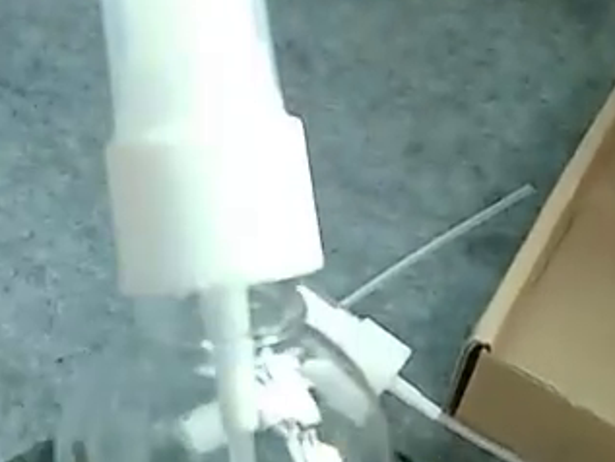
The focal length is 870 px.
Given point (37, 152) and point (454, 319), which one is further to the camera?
point (37, 152)

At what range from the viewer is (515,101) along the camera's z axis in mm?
355

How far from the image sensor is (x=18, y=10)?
1.238ft

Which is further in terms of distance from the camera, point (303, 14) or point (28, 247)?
point (303, 14)

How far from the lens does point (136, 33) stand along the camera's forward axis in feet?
0.33

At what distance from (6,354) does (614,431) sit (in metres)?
0.18

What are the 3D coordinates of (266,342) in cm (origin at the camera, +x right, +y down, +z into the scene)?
(-0.5, 1.3, 10.3)

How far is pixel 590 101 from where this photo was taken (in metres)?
0.36

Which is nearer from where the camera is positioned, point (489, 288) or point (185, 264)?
point (185, 264)

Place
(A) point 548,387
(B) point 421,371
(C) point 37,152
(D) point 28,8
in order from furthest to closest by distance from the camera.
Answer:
1. (D) point 28,8
2. (C) point 37,152
3. (B) point 421,371
4. (A) point 548,387

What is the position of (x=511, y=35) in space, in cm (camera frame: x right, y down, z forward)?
(8.4, -8.1, 38.1)

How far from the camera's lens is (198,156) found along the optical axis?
0.10 m

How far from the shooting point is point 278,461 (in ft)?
0.33

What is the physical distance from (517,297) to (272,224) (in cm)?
16.1

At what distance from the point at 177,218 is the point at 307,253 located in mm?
17

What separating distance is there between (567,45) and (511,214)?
0.329ft

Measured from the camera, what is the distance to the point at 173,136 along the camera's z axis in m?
0.10

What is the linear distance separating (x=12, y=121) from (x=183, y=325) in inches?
10.18

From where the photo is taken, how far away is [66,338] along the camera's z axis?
27.1 centimetres

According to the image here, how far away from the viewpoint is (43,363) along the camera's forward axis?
26.5cm

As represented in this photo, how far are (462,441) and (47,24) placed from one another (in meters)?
0.24

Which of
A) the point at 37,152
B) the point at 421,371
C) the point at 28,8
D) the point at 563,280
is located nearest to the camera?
the point at 421,371

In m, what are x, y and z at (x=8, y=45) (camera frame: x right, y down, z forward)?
(-0.124, -0.077, 0.363)
